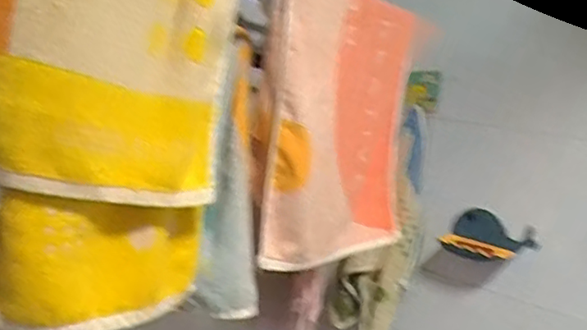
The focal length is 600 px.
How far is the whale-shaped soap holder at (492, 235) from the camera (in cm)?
108.7
